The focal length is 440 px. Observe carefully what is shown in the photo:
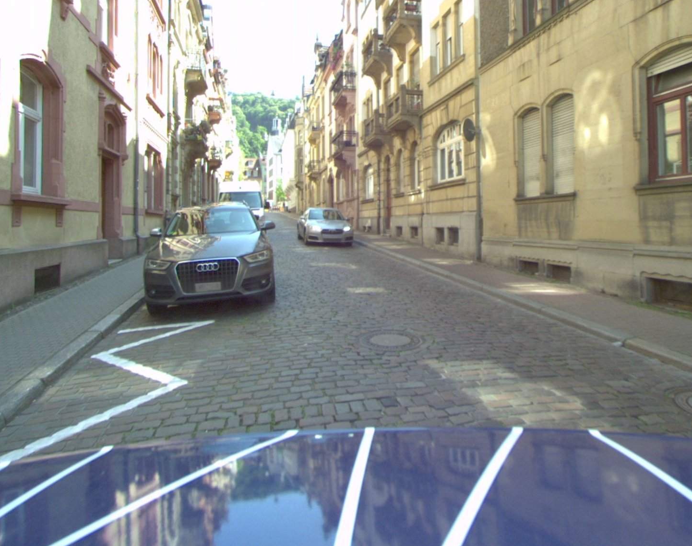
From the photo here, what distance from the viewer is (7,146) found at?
6.28m

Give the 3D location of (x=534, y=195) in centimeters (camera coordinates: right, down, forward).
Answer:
(405, -165, 896)

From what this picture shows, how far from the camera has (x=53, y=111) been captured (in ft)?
25.2

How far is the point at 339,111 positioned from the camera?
2640cm

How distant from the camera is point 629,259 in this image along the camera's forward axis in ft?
21.2

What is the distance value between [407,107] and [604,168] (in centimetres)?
1069

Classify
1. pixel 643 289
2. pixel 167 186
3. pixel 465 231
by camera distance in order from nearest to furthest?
pixel 643 289 < pixel 465 231 < pixel 167 186

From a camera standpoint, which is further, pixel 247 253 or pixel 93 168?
pixel 93 168

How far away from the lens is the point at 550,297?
7.49 metres

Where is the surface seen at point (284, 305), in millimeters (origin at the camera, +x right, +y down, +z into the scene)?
(-957, 490, 7318)

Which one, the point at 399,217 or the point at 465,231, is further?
the point at 399,217

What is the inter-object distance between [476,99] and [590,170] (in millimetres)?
4645

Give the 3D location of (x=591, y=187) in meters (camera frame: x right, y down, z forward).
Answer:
(4.21, -1.46, 7.09)

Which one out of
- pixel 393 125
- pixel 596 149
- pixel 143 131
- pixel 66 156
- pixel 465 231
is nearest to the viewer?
pixel 596 149

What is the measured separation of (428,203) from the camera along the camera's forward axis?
14.2 meters

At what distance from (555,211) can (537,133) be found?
6.02 ft

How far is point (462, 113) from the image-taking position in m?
11.4

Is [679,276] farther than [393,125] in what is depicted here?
No

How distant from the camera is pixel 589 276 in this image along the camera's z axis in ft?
24.0

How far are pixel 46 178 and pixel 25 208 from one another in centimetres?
133

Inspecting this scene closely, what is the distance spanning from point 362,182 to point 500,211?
14197 mm

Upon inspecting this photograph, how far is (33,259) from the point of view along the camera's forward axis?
7.03 meters

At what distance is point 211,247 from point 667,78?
6968 mm
